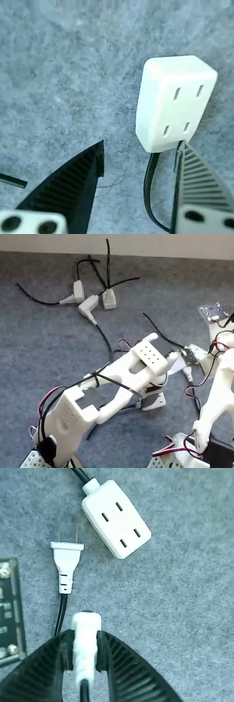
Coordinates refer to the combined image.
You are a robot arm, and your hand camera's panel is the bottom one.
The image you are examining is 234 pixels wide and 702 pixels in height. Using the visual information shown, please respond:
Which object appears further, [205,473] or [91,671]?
[205,473]

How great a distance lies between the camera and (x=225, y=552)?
0.22 m

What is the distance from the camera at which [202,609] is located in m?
0.23

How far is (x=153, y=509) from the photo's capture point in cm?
19.9

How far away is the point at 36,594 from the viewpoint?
0.630ft

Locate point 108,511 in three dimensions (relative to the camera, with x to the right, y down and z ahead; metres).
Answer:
(-0.006, -0.051, 0.172)

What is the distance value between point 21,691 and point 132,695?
38 millimetres

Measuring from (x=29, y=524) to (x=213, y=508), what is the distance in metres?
0.15

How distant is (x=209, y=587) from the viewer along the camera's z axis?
0.23 m

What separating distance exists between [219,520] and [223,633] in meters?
0.10

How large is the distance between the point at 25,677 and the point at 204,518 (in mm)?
182

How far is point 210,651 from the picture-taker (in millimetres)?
239

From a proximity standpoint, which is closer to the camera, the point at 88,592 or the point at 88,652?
the point at 88,652

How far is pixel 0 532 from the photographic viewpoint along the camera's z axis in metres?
0.18

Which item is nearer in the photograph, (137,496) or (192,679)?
(137,496)

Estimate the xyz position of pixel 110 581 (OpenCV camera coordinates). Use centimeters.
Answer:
(-0.5, -0.3, 20.4)

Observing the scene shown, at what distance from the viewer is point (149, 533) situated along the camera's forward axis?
18.1cm
